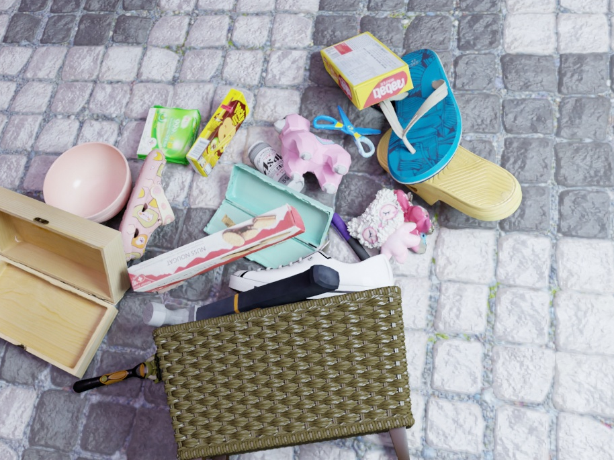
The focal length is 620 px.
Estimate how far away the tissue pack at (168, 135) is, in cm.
110.2
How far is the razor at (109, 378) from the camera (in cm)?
94.9
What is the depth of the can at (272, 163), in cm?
102.4
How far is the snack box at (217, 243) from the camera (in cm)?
94.3
